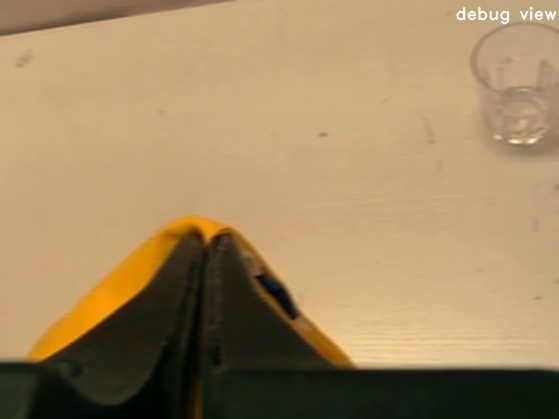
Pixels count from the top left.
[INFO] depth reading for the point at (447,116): 683 mm
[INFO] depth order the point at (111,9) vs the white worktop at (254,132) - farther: The point at (111,9)
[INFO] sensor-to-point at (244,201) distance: 703 mm
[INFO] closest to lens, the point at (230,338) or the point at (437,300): The point at (230,338)
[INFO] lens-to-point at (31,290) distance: 726 mm
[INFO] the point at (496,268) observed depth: 599 mm
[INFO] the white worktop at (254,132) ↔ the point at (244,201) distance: 88 mm
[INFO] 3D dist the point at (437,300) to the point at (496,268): 59 mm
